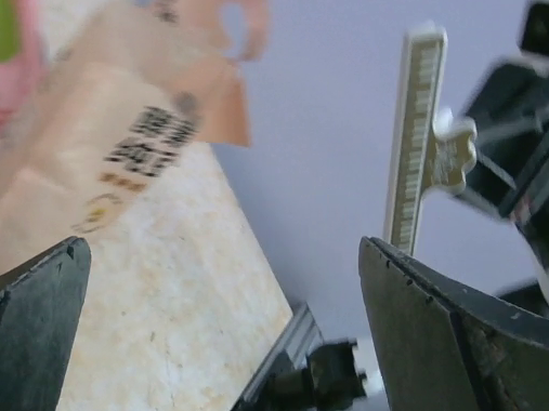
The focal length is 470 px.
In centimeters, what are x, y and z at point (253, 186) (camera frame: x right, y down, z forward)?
(-4.9, -4.2, 103.1)

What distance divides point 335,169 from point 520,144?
2.153ft

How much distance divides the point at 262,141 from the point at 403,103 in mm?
784

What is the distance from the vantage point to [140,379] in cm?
50.2

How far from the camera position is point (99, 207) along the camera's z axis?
1.083 ft

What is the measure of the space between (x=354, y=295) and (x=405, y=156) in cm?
79.6

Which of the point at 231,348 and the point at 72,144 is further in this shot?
the point at 231,348

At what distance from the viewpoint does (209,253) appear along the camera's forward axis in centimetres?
75.6

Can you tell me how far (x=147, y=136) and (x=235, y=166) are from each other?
72.0 centimetres

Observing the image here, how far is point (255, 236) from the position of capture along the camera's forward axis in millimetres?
1048

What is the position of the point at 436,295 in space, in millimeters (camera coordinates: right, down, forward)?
(33, 19, 102)

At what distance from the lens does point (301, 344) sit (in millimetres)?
925

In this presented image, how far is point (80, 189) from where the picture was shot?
307 millimetres

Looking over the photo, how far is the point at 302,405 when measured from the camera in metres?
0.699

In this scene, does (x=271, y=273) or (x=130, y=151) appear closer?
(x=130, y=151)

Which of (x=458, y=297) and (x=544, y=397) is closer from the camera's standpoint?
(x=544, y=397)

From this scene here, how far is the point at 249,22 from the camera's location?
0.343 m

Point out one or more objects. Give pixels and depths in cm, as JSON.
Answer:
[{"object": "long white clip", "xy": [415, 142], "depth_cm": 25.0}]
